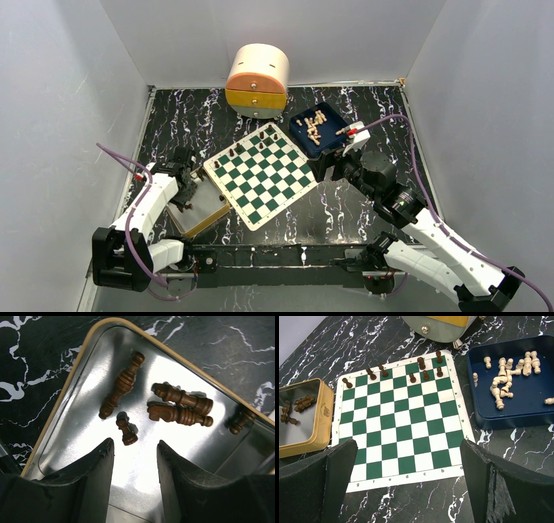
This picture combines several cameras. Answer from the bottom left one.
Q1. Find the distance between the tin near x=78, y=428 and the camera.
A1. 19 centimetres

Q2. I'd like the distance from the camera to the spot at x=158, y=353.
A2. 17 centimetres

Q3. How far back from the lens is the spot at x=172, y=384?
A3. 18 centimetres

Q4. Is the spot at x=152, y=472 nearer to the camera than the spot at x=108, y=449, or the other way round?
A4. the spot at x=108, y=449

